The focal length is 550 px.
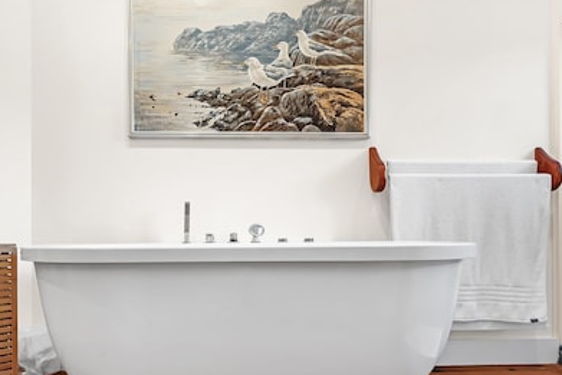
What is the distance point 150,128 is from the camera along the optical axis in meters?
2.38

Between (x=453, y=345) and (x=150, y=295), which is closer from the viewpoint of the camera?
(x=150, y=295)

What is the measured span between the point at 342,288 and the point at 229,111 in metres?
1.19

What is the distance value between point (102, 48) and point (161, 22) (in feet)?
0.93

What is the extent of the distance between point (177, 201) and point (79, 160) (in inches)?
18.3

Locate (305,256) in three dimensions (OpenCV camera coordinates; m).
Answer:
(0.06, 0.18, 1.46)

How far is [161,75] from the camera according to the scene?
2405 mm

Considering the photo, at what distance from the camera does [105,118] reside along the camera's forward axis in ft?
7.83

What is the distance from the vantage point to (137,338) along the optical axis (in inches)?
55.8

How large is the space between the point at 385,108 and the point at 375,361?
1.30 metres

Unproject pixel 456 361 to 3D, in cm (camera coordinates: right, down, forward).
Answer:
(76, 76, 243)

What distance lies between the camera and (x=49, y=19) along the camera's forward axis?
239cm

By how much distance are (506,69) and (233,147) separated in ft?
4.17

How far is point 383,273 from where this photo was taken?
4.92ft

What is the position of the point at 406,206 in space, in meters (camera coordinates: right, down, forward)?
(0.52, 0.08, 2.32)

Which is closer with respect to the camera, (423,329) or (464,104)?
(423,329)

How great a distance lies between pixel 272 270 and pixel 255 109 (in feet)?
3.71

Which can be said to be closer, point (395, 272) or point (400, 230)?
point (395, 272)

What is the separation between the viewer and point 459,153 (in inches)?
98.4

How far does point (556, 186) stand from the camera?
2404 millimetres

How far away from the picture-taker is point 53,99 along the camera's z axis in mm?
2371
